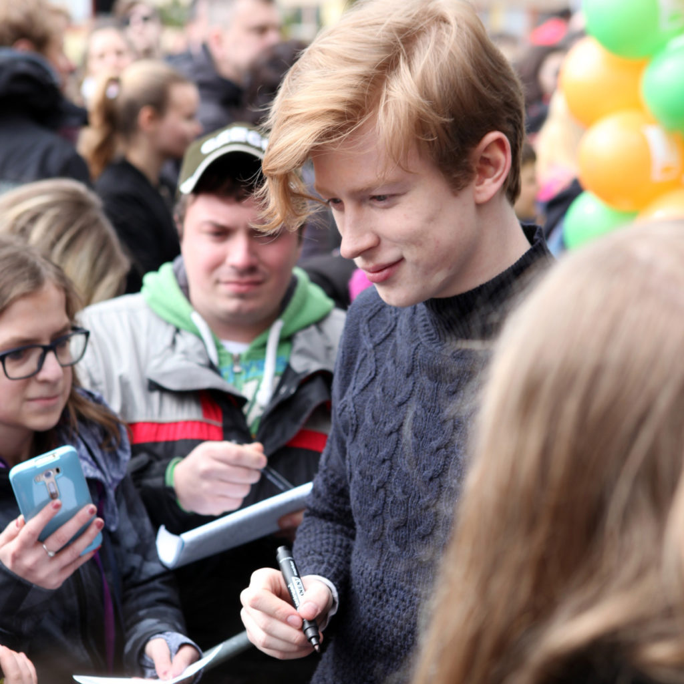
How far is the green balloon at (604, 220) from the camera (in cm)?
357.6
